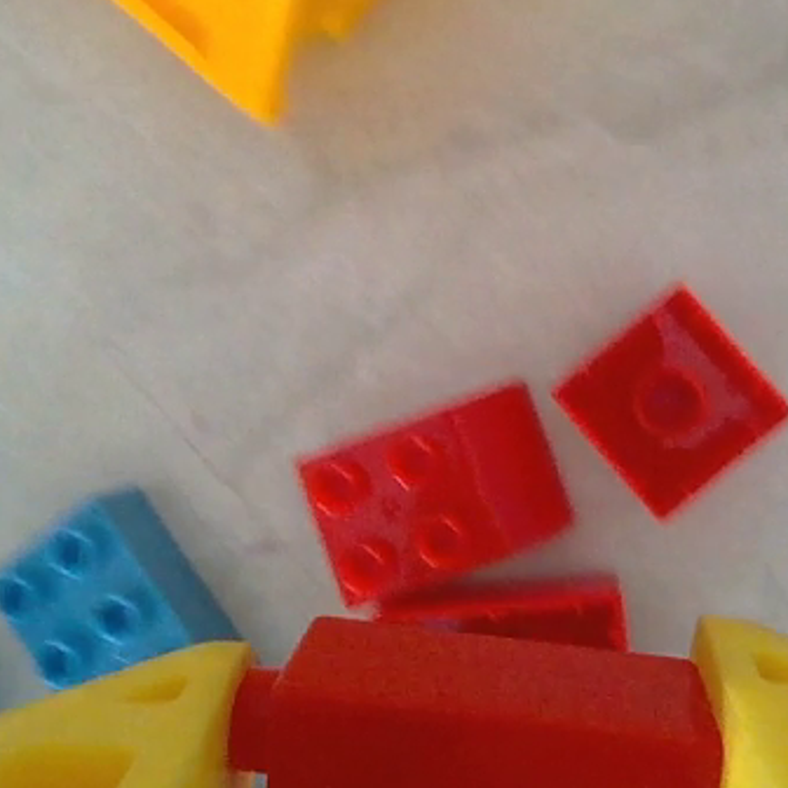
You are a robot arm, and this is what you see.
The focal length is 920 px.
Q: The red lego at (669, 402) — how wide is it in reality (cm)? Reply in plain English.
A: 3.1 cm
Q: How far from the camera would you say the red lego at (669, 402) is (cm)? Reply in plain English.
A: I'd say 16.8 cm.
